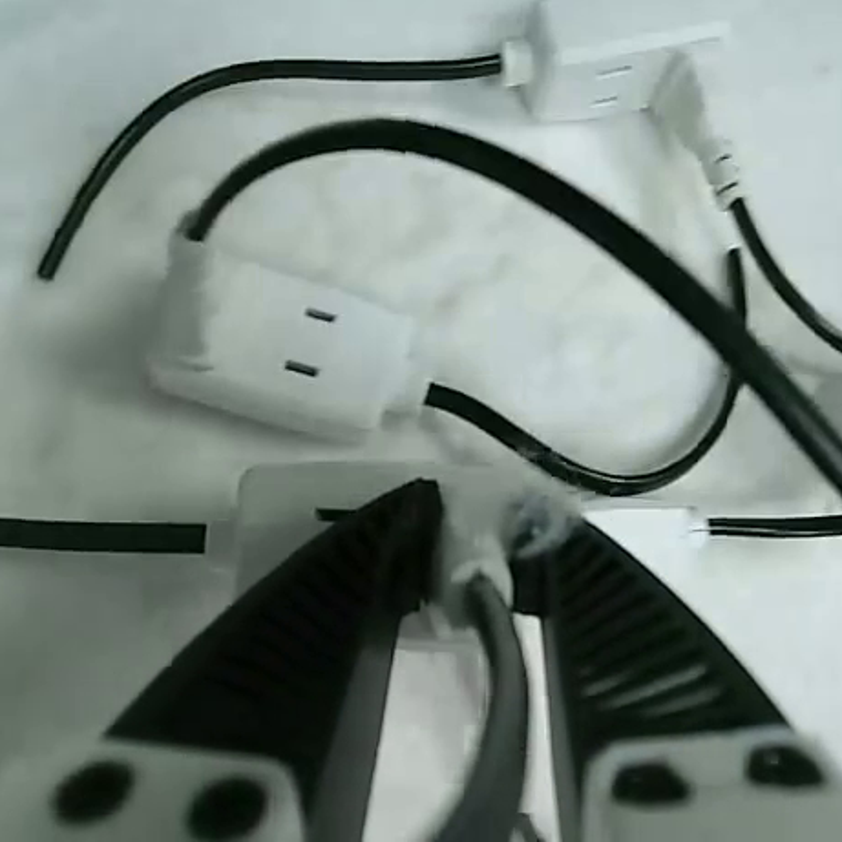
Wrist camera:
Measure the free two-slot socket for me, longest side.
0.049 meters.
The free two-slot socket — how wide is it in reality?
0.031 meters.
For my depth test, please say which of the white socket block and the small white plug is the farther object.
The white socket block.
